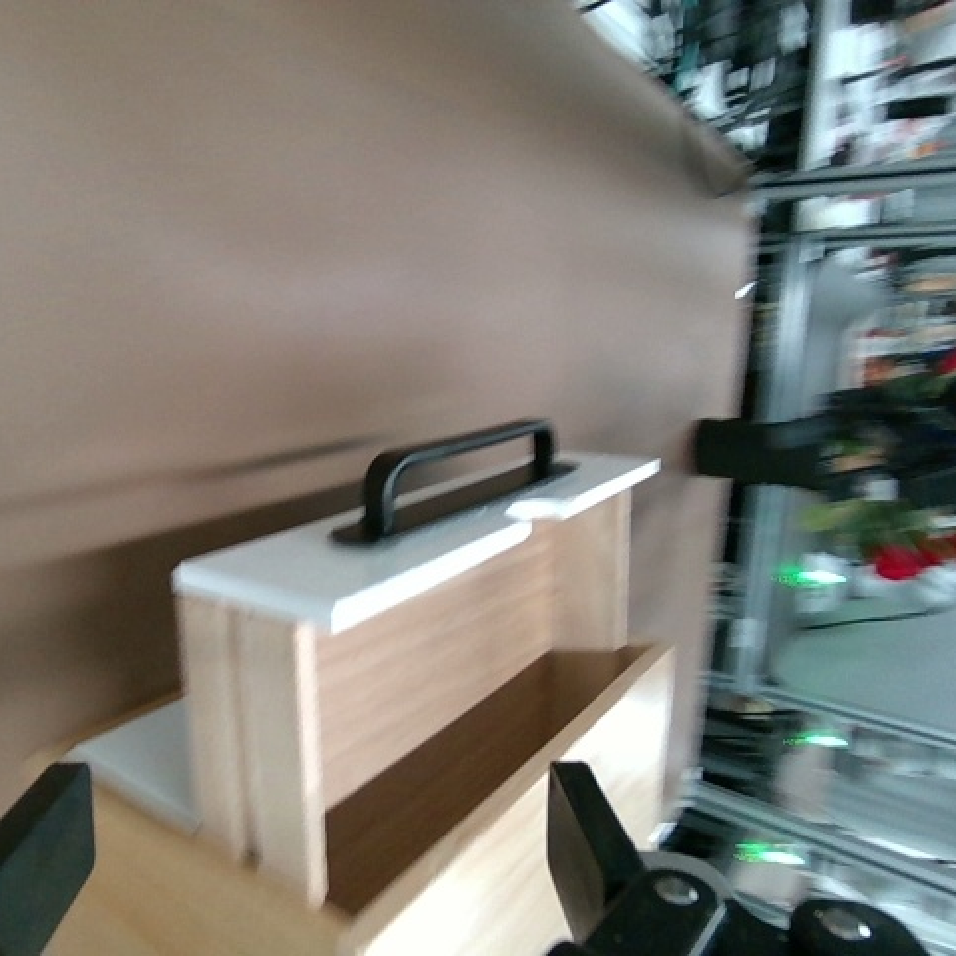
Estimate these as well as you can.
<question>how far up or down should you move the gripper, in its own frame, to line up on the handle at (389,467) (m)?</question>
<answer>Up: 0.056 metres.</answer>
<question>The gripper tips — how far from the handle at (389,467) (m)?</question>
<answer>0.182 metres.</answer>
